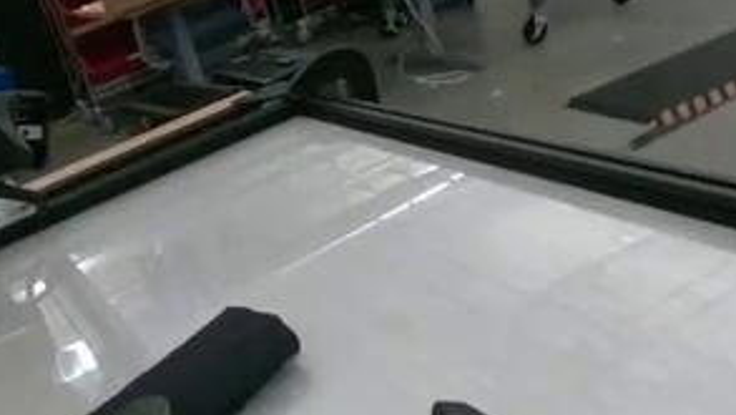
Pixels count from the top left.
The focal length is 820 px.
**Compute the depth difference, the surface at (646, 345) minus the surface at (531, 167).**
-0.203m, approximately.

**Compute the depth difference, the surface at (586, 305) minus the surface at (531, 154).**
-0.164m, approximately.

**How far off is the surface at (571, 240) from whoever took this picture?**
Roughly 0.493m.

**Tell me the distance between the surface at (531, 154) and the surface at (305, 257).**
approx 0.173m

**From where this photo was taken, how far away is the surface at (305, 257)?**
About 0.552m.

